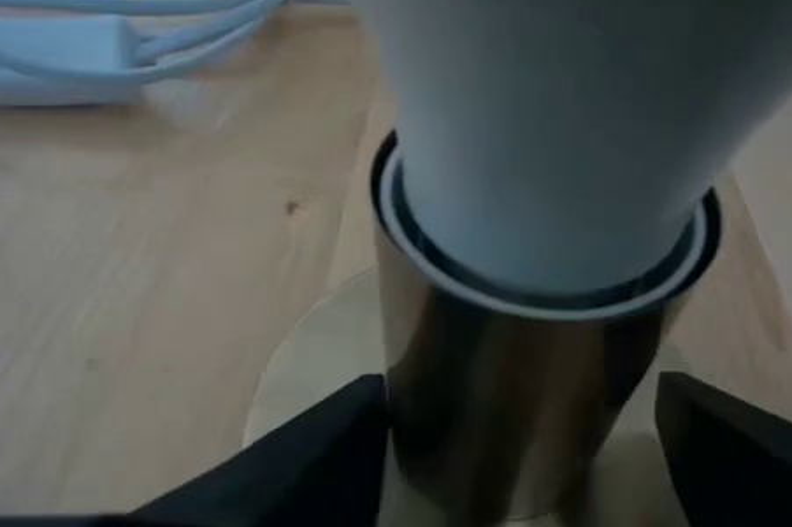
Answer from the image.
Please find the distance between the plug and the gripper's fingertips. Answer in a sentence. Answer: That's about 0.177 meters.
